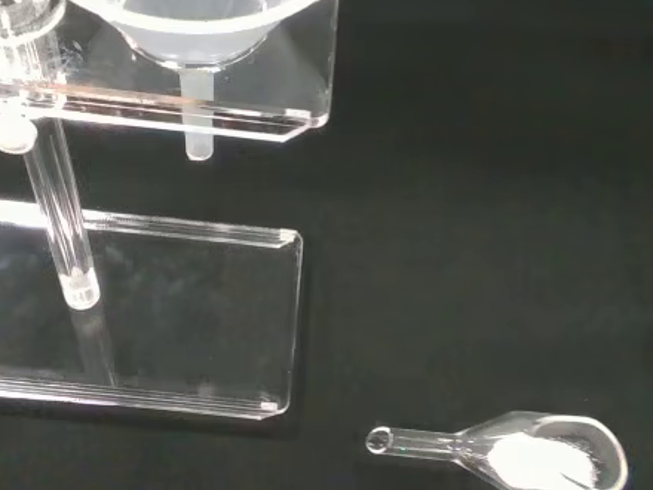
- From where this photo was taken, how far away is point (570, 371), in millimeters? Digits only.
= 424
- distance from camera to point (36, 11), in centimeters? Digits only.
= 26.3
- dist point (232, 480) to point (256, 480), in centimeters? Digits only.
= 1.0
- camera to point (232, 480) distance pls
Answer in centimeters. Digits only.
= 38.0
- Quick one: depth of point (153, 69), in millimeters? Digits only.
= 255
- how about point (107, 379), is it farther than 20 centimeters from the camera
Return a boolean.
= true
